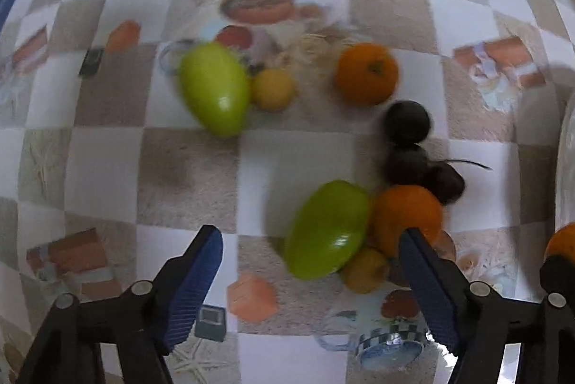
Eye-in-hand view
the large oval green mango at pixel <327, 237> width estimate ... 3.6 cm
the small tan fruit at pixel <365, 270> depth value ... 13.9 cm
true distance the small tan fruit at pixel <365, 270> to the large oval green mango at pixel <327, 237> ... 3.0 cm
